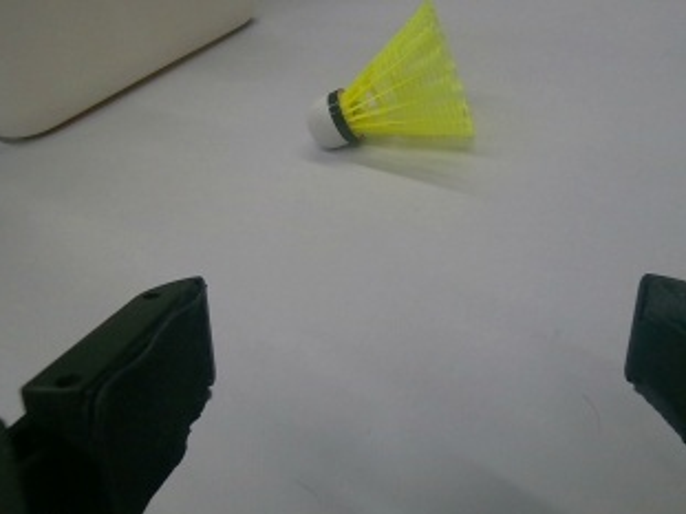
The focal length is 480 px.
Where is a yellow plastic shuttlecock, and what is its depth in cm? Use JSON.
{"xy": [404, 100], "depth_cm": 22.4}
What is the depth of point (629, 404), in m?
0.135
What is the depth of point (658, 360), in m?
0.086
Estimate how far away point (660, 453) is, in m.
0.125
